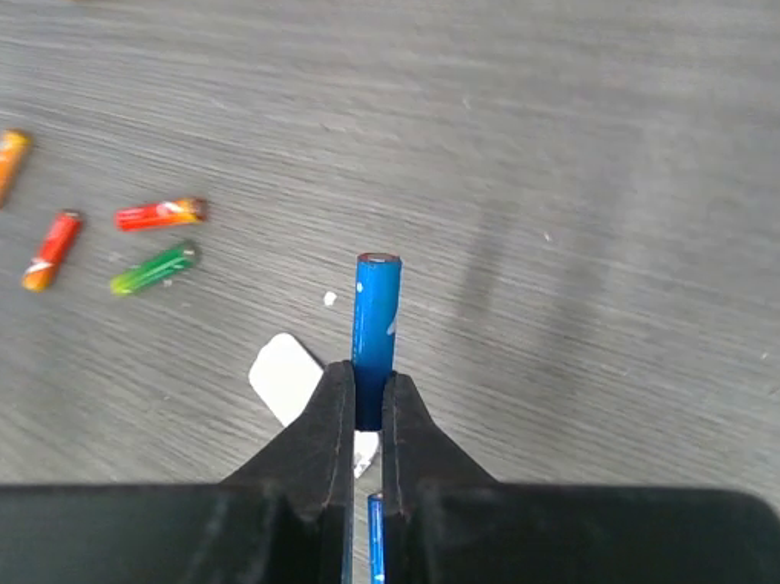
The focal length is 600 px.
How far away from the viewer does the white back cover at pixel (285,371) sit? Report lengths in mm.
229
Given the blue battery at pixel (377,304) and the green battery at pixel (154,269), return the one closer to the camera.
blue battery
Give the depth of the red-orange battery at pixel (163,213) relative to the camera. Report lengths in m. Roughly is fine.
0.24
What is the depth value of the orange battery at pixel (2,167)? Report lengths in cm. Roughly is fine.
29
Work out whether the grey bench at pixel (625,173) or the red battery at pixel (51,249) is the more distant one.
red battery
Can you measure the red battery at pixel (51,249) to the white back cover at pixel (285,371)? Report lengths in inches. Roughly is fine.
5
